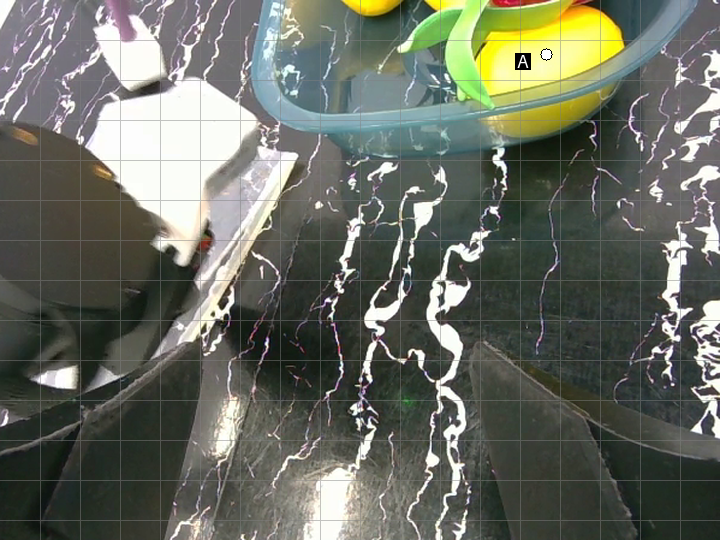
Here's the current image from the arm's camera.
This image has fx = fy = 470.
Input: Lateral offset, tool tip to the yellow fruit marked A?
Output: 10.8 cm to the right.
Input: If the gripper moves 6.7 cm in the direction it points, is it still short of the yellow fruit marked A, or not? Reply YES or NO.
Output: YES.
